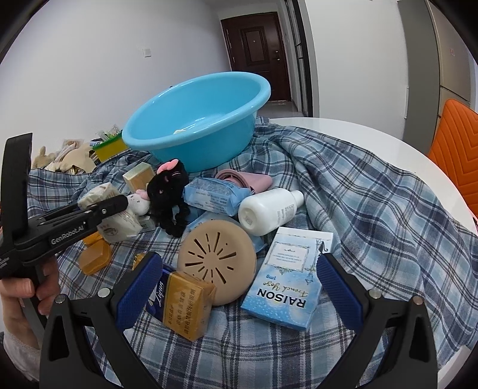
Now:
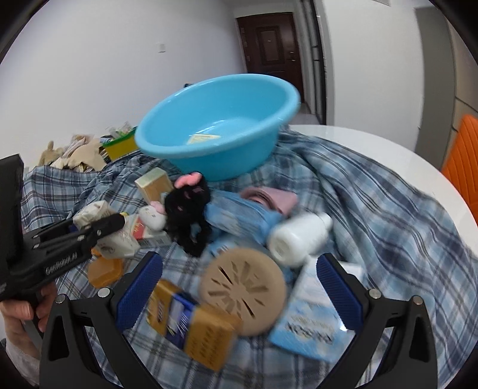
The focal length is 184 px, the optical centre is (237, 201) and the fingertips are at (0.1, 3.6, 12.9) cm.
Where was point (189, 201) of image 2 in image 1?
[168, 184]
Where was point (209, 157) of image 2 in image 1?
[186, 146]
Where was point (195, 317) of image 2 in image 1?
[171, 283]
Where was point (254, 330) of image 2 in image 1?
[226, 297]
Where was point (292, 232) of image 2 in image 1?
[259, 202]
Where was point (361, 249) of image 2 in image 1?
[334, 220]
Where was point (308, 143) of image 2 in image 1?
[284, 131]
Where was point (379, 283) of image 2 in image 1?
[357, 254]
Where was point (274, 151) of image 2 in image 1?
[252, 142]
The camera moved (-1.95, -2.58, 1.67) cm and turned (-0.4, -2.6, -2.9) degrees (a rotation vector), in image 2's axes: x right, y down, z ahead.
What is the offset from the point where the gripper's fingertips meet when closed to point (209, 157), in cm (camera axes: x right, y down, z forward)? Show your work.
Match in image 1: (186, 146)
Lens distortion: too large to triangulate
Depth ~ 24.8 cm
Right of the camera = (x - centre x) * depth / focal length = (209 - 237) * 24.8 / 184 = -3.8 cm
Down from the camera = (y - centre y) * depth / focal length = (157 - 201) * 24.8 / 184 = -5.9 cm
Offset = (right, down, depth) - fingertips = (-3.8, -5.9, 24.8) - (0.1, 3.6, 12.9) = (-3.9, -9.5, 11.9) cm
Between the fingers? no
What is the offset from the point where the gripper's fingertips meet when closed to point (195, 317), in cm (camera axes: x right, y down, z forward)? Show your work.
Match in image 1: (171, 283)
Lens distortion: too large to triangulate
Depth ~ 11.7 cm
Right of the camera ~ -3.2 cm
Down from the camera ~ 8.8 cm
Offset = (right, down, depth) - fingertips = (-3.2, 8.8, 11.7) - (0.1, 3.6, 12.9) = (-3.3, 5.2, -1.2) cm
Between the fingers? no
